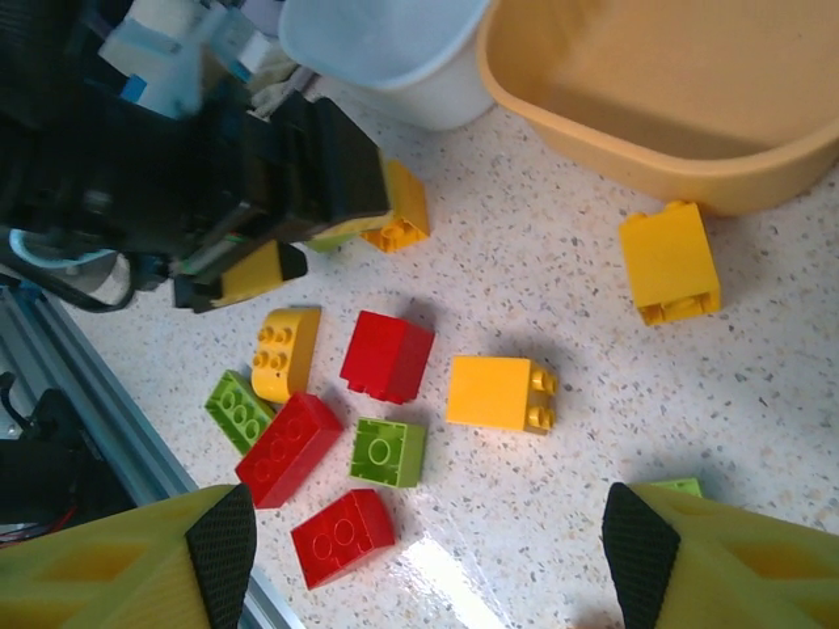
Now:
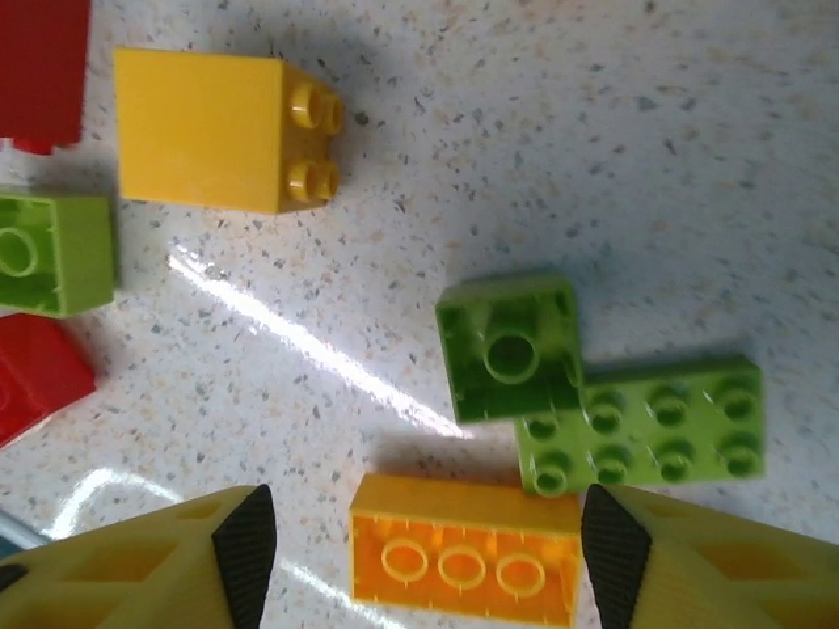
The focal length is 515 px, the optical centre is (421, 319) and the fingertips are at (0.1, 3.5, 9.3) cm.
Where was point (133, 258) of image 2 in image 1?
[430, 463]
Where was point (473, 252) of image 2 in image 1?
[639, 466]
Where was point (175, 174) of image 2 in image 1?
[473, 411]
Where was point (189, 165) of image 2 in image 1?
[480, 406]
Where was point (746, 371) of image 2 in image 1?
out of view
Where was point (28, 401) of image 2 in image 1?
[363, 540]
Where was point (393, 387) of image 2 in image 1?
[588, 560]
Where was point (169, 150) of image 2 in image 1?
[472, 399]
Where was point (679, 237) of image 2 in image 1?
[784, 459]
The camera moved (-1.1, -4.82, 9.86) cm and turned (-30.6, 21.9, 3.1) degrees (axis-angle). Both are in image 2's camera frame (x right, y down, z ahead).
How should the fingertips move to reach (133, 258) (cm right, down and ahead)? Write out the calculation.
In image 1: (430, 463)
Lens distortion: small
Without the rotation = (430, 463) rotated by (30.6, -21.9, -3.1) degrees = (220, 183)
Shift in x = 220 − 133 = 87 px
Pixels from centre = 220 − 421 = -201 px
Depth = (focal length × move right − pixels from centre × move ahead) / shift = (515 × (-1.1) − (-201) × 9.86) / 87 = (-566.5 − (-1981.86)) / 87 = 1415.36 / 87 = 16.3 cm
Right of the camera = (x − centre x) × depth / focal length = (133 − 421) × 16.3 / 515 = -9.1 cm
Down from the camera = (y − centre y) × depth / focal length = (258 − 319) × 16.3 / 515 = -1.9 cm
From the fingertips = (right, down, depth) − fingertips = (-9.1, -1.9, 16.3) − (0.1, 3.5, 9.3) = (-9.2, -5.4, 7.0) cm
Between the fingers? no
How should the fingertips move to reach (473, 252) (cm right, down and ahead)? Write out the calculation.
In image 1: (639, 466)
Lens distortion: small
Without the rotation = (639, 466) rotated by (30.6, -21.9, -3.1) degrees = (426, 174)
Shift in y = 174 − 252 = -78 px
Pixels from centre = 174 − 319 = -145 px
Depth = (focal length × move down − pixels from centre × move ahead) / shift = (515 × (-4.82) − (-145) × 9.86) / (-78) = (-2482.3 − (-1429.7)) / (-78) = -1052.6 / (-78) = 13.5 cm
Right of the camera = (x − centre x) × depth / focal length = (473 − 421) × 13.5 / 515 = 1.4 cm
Down from the camera = (y − centre y) × depth / focal length = (252 − 319) × 13.5 / 515 = -1.8 cm
From the fingertips = (right, down, depth) − fingertips = (1.4, -1.8, 13.5) − (0.1, 3.5, 9.3) = (1.3, -5.3, 4.2) cm
Between the fingers? no
